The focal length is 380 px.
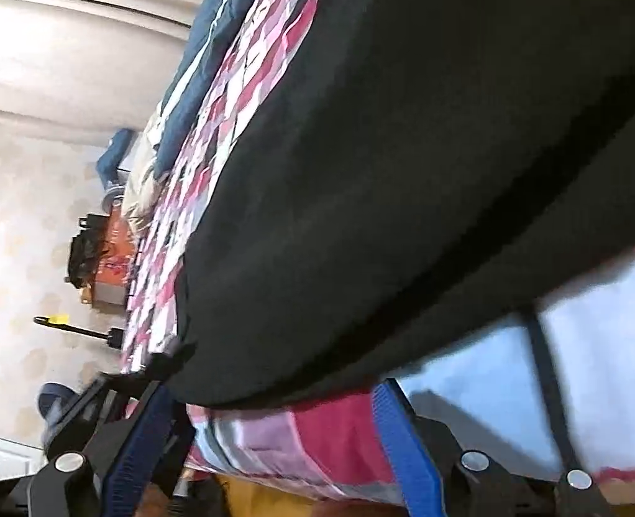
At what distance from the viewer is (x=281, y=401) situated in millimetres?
176

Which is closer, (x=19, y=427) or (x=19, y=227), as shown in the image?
(x=19, y=427)

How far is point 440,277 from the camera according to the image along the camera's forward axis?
0.109m

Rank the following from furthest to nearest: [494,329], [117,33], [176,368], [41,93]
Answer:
[41,93] → [117,33] → [176,368] → [494,329]

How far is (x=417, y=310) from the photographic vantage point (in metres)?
0.115

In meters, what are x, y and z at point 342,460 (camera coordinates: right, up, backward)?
(0.012, -0.084, -0.144)

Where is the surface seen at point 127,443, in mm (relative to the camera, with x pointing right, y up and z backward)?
(-43, -43, -73)

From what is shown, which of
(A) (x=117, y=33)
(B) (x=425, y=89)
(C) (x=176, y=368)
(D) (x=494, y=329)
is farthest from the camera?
(A) (x=117, y=33)

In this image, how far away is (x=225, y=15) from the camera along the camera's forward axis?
2.471ft

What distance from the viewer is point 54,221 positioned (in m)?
1.958

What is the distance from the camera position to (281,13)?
0.434 metres

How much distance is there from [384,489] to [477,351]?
0.264ft

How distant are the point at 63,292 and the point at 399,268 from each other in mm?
2309

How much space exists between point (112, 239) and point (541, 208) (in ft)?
6.936

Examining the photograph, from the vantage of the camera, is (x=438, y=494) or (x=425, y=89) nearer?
(x=438, y=494)

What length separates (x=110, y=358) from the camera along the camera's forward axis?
1.890 metres

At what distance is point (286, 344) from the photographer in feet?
0.561

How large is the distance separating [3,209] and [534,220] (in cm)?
265.6

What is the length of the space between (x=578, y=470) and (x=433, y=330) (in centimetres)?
6.0

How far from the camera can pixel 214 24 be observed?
79.6cm

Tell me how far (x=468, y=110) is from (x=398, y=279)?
0.059 metres

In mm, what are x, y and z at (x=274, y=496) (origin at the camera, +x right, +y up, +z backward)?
(-147, -917, -1273)
